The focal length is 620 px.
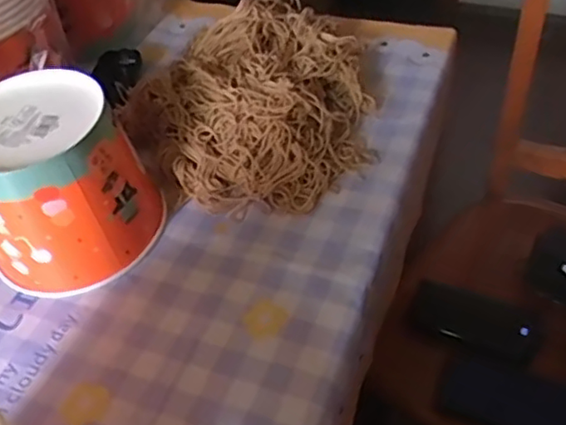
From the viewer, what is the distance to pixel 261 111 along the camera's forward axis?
585 millimetres

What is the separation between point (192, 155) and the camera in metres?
0.596

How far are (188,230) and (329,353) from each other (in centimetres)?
18.4

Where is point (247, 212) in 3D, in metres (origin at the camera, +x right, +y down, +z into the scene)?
(-0.034, 0.000, 0.584)

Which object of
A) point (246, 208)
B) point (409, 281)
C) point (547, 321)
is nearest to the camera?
point (246, 208)

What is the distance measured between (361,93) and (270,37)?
0.143 meters

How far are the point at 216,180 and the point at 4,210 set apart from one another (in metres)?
0.189

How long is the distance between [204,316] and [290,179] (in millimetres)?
153

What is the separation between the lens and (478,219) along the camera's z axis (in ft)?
3.332

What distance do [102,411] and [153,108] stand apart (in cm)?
29.6

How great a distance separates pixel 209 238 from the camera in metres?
0.572

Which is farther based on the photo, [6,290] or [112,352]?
[6,290]

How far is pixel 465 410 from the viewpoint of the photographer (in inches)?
28.84

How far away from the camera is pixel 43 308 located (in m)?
0.541

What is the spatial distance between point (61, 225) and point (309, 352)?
223 millimetres

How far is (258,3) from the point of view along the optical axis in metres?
0.711

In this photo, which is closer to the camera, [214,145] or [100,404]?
[100,404]

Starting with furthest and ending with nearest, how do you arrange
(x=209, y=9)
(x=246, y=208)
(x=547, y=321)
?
(x=209, y=9), (x=547, y=321), (x=246, y=208)

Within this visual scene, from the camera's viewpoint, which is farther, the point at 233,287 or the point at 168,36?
the point at 168,36

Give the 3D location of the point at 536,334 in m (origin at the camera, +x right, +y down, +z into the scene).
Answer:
(0.317, 0.153, 0.767)

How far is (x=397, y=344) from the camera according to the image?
30.27 inches

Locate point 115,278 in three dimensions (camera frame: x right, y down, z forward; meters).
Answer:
(-0.148, 0.058, 0.551)

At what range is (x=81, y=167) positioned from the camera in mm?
486
